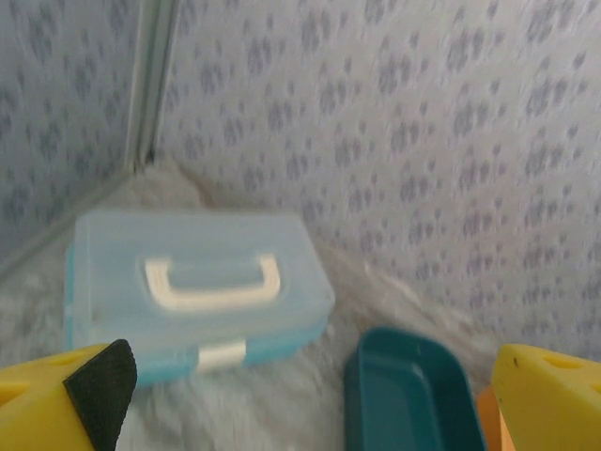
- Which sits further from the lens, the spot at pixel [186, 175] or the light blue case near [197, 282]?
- The spot at pixel [186, 175].
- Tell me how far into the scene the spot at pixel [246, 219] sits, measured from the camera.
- 431 millimeters.
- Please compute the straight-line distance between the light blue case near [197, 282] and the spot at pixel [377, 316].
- 324 millimeters.
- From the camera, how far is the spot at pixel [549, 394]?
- 72 millimeters.
